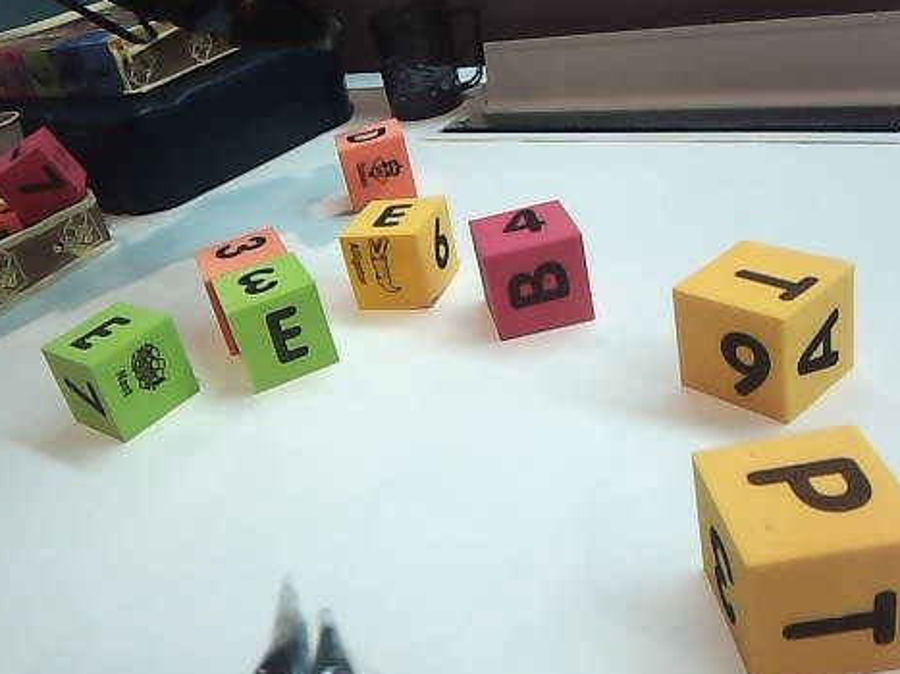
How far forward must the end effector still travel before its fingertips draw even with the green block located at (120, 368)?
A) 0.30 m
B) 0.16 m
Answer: A)
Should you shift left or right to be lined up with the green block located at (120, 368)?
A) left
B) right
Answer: A)
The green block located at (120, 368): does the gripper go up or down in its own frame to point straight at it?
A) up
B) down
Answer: B)
